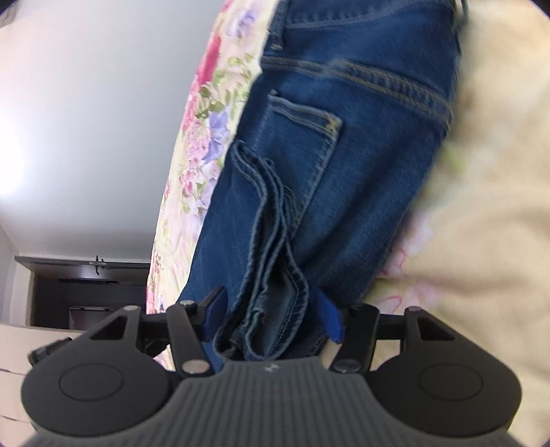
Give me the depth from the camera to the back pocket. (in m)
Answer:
0.17 meters
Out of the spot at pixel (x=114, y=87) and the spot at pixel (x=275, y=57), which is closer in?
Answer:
the spot at pixel (x=275, y=57)
